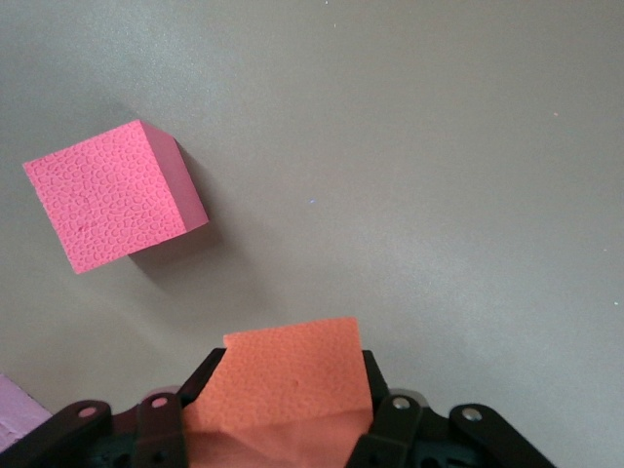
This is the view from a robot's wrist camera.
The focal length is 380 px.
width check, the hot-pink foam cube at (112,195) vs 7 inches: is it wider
no
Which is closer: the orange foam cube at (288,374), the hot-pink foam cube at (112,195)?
the orange foam cube
